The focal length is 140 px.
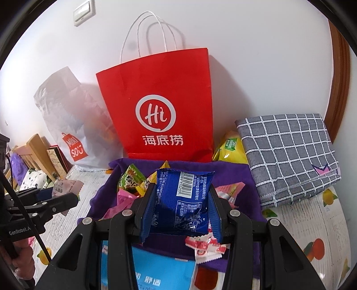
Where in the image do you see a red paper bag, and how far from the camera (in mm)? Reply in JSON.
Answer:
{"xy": [160, 107], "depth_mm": 251}

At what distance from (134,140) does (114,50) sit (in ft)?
0.883

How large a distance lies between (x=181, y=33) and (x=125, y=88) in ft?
0.630

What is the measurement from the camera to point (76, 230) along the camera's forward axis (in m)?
0.051

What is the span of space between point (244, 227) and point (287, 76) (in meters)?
0.408

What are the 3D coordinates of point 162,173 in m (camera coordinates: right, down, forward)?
(-0.017, 0.019, 0.120)

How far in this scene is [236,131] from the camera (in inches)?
14.68

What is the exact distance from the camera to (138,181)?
28.6cm

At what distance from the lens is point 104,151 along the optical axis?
1.097 feet

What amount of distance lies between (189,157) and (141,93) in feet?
0.589

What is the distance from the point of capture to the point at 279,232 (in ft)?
0.174

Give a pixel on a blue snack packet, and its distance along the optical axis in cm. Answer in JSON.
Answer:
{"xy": [183, 201], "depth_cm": 10.2}

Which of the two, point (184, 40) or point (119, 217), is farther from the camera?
point (184, 40)

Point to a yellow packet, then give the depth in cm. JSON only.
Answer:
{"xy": [230, 147], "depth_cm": 31.6}

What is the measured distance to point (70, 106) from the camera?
23.3 cm

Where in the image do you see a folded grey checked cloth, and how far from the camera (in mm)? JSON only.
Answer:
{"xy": [288, 154], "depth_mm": 266}

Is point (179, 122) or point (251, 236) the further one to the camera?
point (179, 122)

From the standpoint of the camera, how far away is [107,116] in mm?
339

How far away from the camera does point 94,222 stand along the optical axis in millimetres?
64

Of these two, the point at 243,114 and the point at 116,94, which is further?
the point at 243,114

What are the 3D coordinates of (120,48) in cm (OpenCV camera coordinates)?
(-16.5, -28.2, 26.9)
